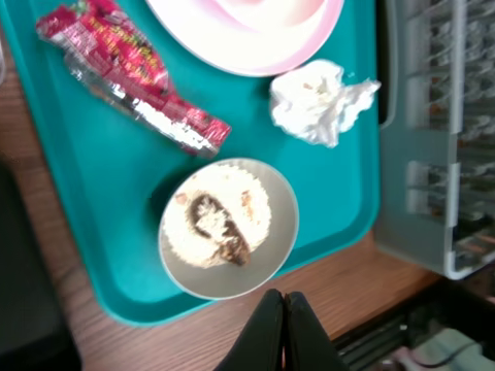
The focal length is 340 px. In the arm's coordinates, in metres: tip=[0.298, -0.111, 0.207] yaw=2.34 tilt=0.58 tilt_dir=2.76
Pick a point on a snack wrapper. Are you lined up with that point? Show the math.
Snack wrapper: at (112, 60)
Going straight down, the gripper lands at: (150, 176)
Error right in the picture ≈ -0.022 m
Error up in the picture ≈ 0.085 m
Picture right, in the arm's axes = (cos(yaw), sin(yaw)) = (cos(2.34), sin(2.34)) = (-0.696, 0.718)
Picture up, in the arm's axes = (-sin(yaw), cos(yaw)) = (-0.718, -0.696)
Move = error right × picture right + error up × picture up = -0.022 × (-0.696, 0.718) + 0.085 × (-0.718, -0.696) = (-0.046, -0.075) m
Goal = tip + move = (0.298, -0.111) + (-0.046, -0.075) = (0.252, -0.186) m
Distance to move = √((-0.046)² + (-0.075)²) = 0.088 m
Lined up (within 0.02 m)? 0.088 ≥ 0.02, so no
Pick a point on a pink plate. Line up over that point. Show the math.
Pink plate: at (245, 52)
Going straight down, the gripper lands at: (150, 176)
Error right in the picture ≈ 0.080 m
Error up in the picture ≈ 0.100 m
Picture right, in the arm's axes = (cos(yaw), sin(yaw)) = (cos(2.34), sin(2.34)) = (-0.696, 0.718)
Picture up, in the arm's axes = (-sin(yaw), cos(yaw)) = (-0.718, -0.696)
Move = error right × picture right + error up × picture up = 0.080 × (-0.696, 0.718) + 0.100 × (-0.718, -0.696) = (-0.127, -0.012) m
Goal = tip + move = (0.298, -0.111) + (-0.127, -0.012) = (0.171, -0.123) m
Distance to move = √((-0.127)² + (-0.012)²) = 0.128 m
Lined up before moving (within 0.02 m)? 0.128 ≥ 0.02, so no
